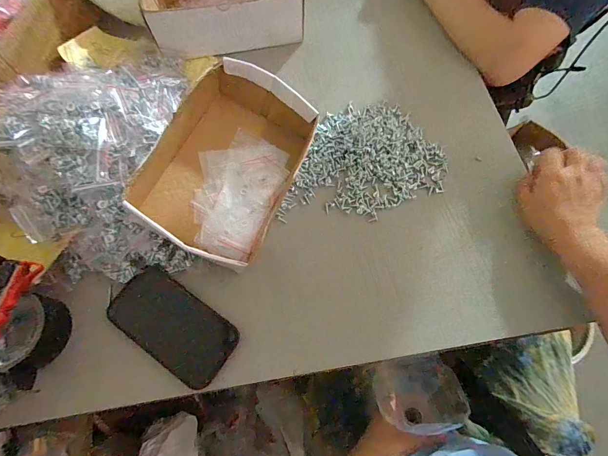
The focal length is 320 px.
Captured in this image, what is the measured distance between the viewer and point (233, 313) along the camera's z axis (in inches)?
16.16

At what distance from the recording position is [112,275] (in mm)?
417

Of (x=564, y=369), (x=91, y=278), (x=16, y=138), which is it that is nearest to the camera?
(x=16, y=138)

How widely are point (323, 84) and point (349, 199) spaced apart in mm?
219

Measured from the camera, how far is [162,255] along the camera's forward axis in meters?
0.434

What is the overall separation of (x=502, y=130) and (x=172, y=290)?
0.530 metres

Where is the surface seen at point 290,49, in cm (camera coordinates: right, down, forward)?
(-2.4, -33.0, 59.6)

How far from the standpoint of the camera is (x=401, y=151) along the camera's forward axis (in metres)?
0.475

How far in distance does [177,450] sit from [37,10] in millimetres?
800

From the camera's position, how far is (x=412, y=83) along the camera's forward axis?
530 mm

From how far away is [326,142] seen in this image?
48.6 centimetres

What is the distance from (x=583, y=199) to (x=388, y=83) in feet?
1.056

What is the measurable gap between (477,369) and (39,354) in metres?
0.628

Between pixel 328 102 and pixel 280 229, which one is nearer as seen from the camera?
pixel 280 229

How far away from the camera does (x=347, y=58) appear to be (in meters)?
0.566

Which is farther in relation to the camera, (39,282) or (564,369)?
(564,369)

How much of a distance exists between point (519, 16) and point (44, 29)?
0.744 meters

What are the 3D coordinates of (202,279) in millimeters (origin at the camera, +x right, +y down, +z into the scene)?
(-135, 68, 426)

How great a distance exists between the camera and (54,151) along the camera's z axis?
0.391 m

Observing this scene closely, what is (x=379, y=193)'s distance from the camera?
1.499 feet

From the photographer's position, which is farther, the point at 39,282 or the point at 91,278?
the point at 91,278

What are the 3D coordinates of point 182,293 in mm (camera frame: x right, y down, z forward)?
(-159, 86, 420)

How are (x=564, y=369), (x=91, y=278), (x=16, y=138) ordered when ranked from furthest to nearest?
(x=564, y=369) → (x=91, y=278) → (x=16, y=138)
